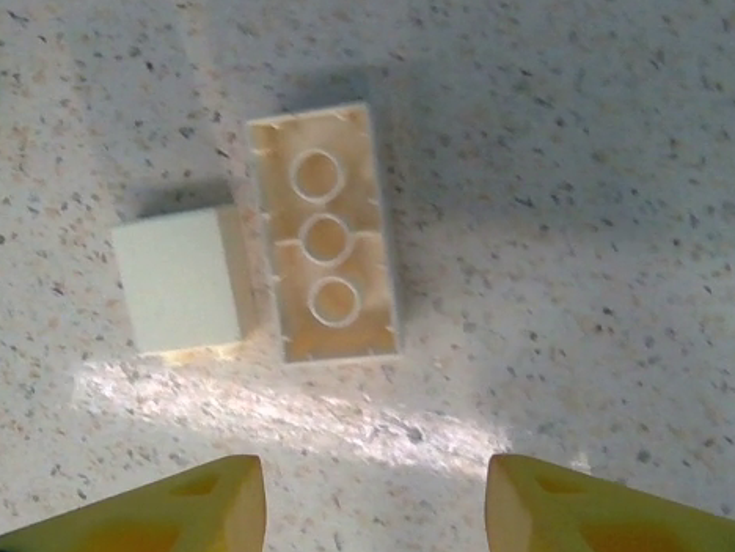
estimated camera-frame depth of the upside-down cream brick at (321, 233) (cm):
15.5
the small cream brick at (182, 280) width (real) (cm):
3.5
